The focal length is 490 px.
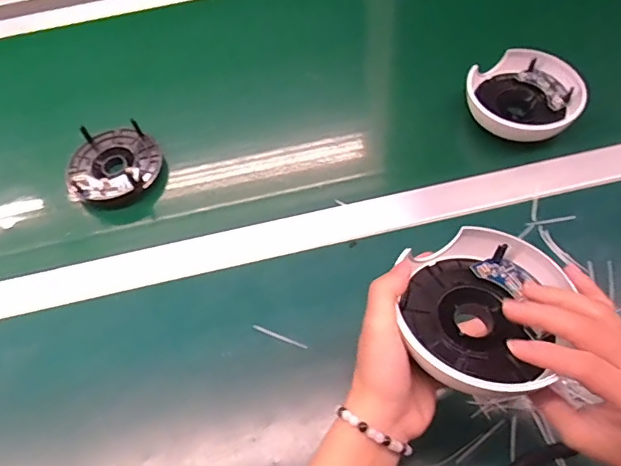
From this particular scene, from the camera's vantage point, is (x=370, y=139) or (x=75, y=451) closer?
(x=75, y=451)

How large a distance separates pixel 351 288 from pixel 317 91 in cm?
80.0

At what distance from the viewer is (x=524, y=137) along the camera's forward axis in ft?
1.675

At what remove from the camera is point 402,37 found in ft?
3.017

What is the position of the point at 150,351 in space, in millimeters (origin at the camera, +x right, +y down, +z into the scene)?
(-145, 107, 438)

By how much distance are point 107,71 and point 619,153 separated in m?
1.009

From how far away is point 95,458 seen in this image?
0.396 meters

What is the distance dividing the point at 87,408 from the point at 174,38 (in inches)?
34.03

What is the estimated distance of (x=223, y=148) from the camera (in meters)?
1.303

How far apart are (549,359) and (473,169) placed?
2.757 feet

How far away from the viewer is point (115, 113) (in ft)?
3.823

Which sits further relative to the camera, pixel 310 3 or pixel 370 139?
pixel 370 139

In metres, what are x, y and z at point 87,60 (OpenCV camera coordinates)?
(-0.489, -0.377, 1.062)

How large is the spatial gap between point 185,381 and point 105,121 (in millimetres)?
932

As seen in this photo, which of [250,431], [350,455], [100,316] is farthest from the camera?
[100,316]

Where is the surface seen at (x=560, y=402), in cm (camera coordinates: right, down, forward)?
(15.2, 10.3, 29.6)

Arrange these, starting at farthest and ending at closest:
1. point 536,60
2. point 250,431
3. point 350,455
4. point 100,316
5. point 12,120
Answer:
point 12,120, point 536,60, point 100,316, point 250,431, point 350,455

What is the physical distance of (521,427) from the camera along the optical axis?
385mm

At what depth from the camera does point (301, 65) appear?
1.106 meters

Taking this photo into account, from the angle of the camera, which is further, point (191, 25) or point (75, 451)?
point (191, 25)

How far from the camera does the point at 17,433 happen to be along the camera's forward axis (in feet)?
1.355

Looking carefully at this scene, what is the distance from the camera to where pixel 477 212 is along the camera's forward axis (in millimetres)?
490

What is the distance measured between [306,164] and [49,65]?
811 millimetres
